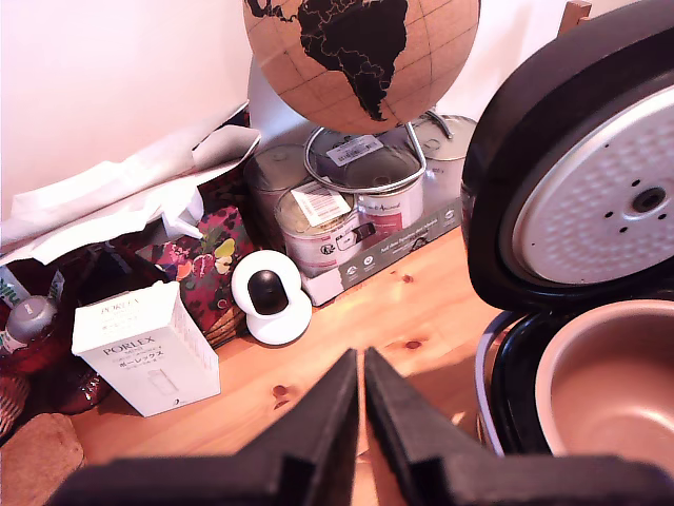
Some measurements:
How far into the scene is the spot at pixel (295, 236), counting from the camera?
About 53.9 cm from the camera.

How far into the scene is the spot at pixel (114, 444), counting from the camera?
About 52.3 cm from the camera.

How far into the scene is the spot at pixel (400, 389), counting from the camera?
About 10.3 cm from the camera.

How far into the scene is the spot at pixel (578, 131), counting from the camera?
About 23.4 cm from the camera.

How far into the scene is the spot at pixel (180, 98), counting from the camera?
About 54.3 cm from the camera.

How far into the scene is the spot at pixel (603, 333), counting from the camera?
About 33.6 cm from the camera.

